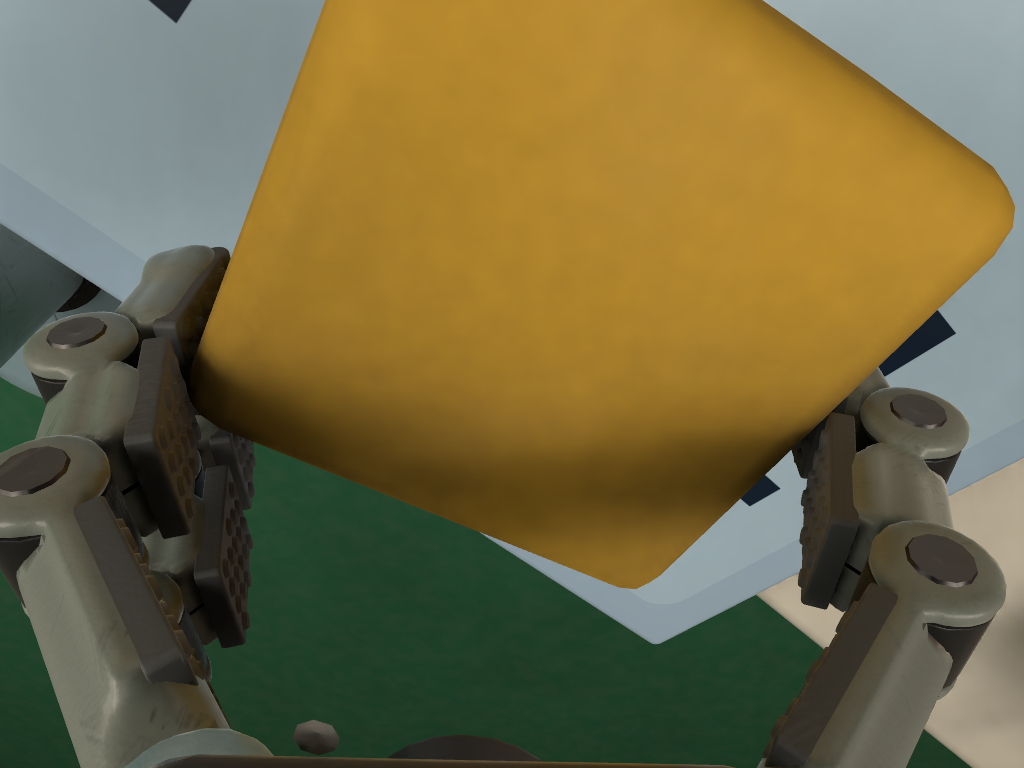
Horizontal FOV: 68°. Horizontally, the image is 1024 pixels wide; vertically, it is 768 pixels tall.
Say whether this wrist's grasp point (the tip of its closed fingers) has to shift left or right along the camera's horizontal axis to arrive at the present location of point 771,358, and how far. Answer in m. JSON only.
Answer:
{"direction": "right", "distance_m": 0.036}

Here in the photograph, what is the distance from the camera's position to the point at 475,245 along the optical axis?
9.5 cm

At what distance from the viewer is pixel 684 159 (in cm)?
8.8

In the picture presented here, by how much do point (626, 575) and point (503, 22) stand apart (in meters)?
0.091

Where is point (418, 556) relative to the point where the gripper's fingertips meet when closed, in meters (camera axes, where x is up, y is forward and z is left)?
(-0.365, 1.425, 0.194)

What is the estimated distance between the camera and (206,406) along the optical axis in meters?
0.113

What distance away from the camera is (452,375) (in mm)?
107

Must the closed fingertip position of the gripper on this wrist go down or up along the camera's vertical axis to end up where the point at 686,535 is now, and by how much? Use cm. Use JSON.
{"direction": "down", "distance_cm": 3.2}

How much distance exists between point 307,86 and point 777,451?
83mm

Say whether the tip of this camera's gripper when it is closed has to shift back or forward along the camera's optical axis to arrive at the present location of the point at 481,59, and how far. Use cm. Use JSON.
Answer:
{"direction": "back", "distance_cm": 6.4}

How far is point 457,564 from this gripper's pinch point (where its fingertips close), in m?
1.491

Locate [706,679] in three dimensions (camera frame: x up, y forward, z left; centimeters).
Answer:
(-70.5, 180.4, -46.4)

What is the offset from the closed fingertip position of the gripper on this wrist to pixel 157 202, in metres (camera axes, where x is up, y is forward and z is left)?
(0.063, 0.144, 0.136)

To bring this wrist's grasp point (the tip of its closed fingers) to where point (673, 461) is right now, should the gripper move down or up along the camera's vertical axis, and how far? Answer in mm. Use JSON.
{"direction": "down", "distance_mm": 19}

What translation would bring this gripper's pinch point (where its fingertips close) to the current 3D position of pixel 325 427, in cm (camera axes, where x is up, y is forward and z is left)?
(-1.3, -3.2, 2.8)

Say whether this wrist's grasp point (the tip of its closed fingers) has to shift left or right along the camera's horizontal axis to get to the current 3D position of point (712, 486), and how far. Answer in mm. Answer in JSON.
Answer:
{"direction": "right", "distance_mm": 31}

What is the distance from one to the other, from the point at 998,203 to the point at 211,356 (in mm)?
106

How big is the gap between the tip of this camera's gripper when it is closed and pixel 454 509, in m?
0.036

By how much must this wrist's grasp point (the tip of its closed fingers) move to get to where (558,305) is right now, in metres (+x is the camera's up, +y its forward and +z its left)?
(0.004, -0.046, -0.006)

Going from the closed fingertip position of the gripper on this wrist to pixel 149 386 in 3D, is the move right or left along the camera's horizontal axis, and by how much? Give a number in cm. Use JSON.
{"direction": "left", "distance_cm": 4.8}
